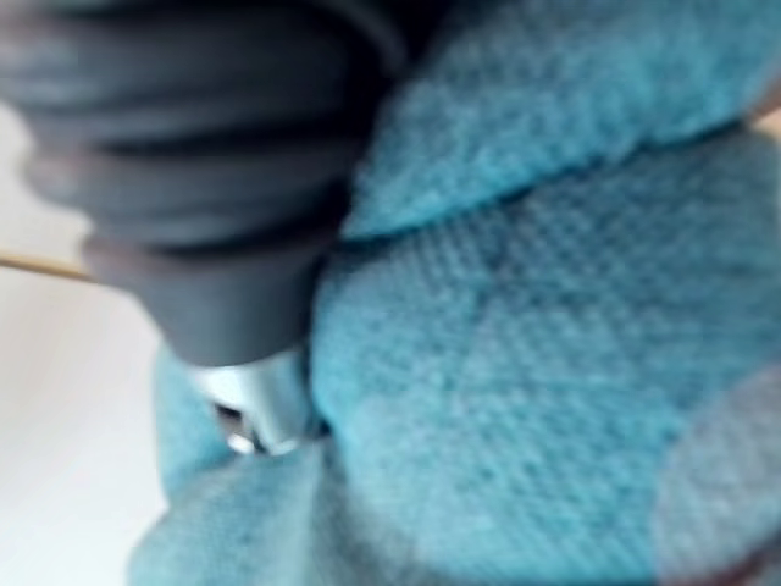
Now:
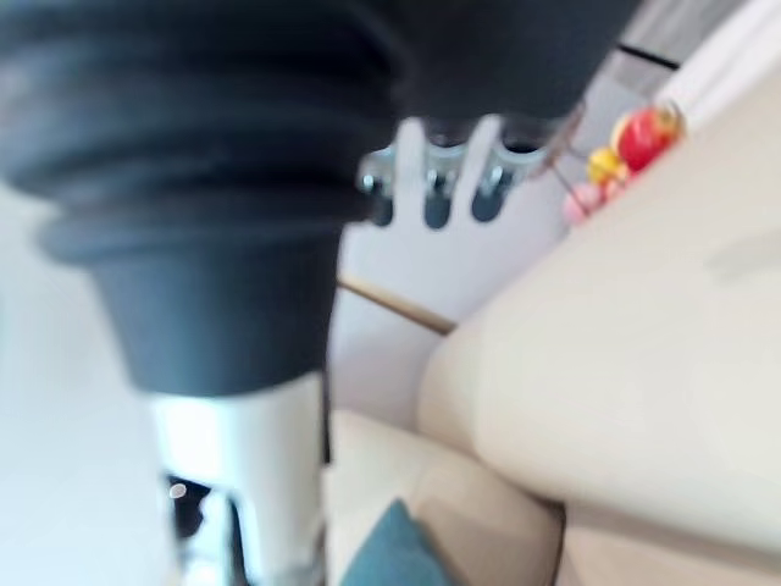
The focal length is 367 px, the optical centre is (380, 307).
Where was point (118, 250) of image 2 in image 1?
moved
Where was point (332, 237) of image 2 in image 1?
on the gripper
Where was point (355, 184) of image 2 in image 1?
on the gripper
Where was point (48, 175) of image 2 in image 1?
on the gripper
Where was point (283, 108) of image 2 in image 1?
on the gripper
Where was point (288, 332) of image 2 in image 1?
on the gripper
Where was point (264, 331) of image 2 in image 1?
on the gripper
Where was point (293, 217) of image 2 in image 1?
on the gripper
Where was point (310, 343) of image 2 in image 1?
on the gripper
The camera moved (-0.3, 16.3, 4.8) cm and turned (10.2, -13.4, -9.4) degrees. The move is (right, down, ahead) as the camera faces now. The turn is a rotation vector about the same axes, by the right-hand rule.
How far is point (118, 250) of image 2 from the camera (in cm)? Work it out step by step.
Match in image 1: it moved, so can't triangulate
Depth by eye ~ 6.6 cm
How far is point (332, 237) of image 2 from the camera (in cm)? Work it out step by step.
Match in image 1: it moves with the camera, so can't triangulate
Depth by eye ~ 8.6 cm
